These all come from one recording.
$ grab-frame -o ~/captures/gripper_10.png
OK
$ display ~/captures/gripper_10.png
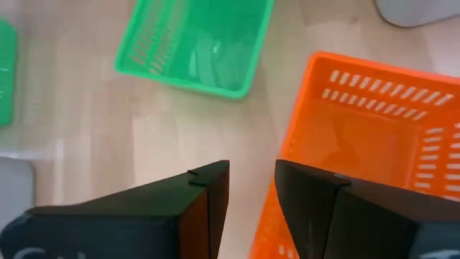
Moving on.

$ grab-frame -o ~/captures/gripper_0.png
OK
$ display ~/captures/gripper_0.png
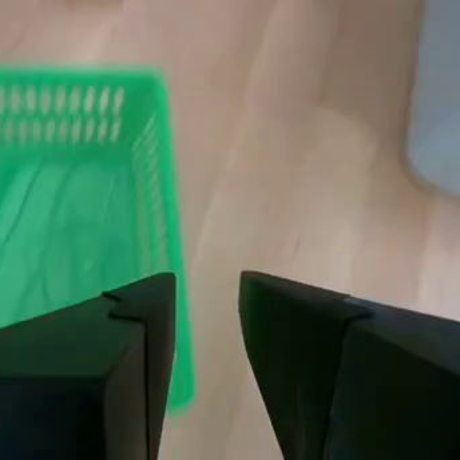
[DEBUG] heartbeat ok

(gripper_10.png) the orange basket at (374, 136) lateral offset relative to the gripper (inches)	right 4.2
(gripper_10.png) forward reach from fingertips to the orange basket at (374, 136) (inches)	3.3
